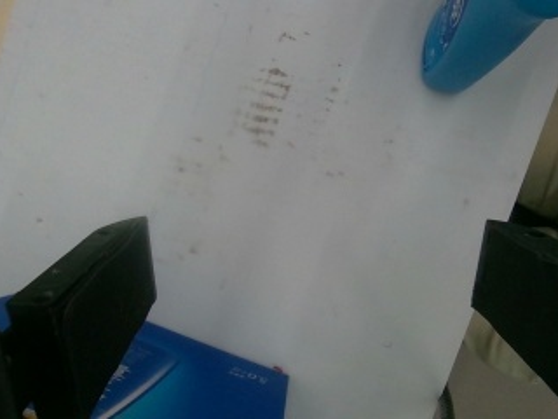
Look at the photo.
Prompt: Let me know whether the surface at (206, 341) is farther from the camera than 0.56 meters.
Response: no

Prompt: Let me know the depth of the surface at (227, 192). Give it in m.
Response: 0.350 meters

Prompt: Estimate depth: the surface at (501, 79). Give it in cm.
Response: 33.1 centimeters

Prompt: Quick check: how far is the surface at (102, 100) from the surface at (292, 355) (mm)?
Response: 299 millimeters

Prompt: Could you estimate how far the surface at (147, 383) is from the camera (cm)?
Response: 25.7 centimeters

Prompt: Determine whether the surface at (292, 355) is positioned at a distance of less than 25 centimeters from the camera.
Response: no

